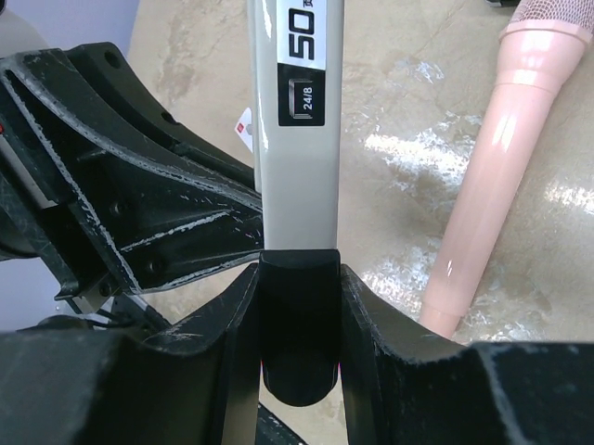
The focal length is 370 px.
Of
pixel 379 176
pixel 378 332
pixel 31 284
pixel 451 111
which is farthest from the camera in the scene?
pixel 31 284

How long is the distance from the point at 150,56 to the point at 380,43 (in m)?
0.37

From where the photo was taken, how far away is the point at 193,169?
14.0 cm

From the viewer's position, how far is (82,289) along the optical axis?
14.5 cm

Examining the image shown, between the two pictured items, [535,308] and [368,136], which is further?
[368,136]

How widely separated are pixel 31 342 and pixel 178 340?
0.04m

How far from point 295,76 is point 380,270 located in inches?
8.99

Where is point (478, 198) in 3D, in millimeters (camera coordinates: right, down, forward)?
(112, -19, 235)

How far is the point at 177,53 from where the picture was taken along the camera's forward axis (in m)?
0.48

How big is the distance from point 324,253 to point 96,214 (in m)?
0.09

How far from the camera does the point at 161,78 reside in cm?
50.3

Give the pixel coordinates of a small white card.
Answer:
(245, 125)

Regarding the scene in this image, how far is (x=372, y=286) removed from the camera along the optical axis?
1.010 feet

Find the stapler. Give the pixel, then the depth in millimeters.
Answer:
(302, 167), 108 millimeters

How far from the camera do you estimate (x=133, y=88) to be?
15.4 cm

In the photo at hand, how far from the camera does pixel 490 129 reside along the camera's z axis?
0.23 meters

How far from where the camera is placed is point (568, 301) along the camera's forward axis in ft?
0.75

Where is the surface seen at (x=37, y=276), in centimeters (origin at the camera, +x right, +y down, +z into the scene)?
(-46.0, 8.4, 62.2)

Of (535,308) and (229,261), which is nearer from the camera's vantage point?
(229,261)
